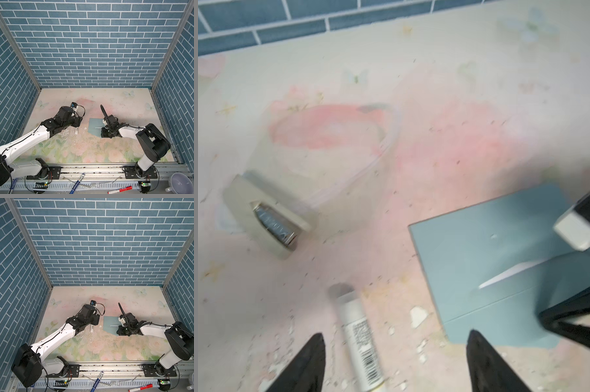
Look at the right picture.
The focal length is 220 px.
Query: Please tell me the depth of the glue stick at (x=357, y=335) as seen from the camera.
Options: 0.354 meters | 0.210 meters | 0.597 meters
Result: 0.210 meters
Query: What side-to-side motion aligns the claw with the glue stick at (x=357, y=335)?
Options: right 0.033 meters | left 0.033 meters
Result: left 0.033 meters
